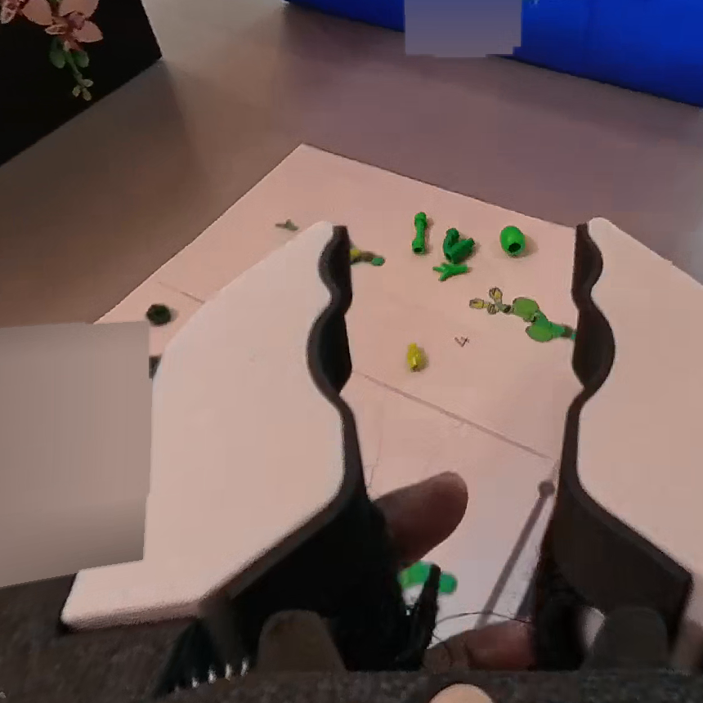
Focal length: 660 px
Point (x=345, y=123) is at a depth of 31.2 cm.
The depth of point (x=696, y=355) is 8.4 cm.
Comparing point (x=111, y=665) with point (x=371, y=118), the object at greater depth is point (x=371, y=118).
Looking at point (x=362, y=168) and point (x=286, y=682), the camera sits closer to point (x=286, y=682).
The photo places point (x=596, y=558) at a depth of 7.2 cm.
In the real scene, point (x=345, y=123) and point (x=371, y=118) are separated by 1.3 cm, point to point.
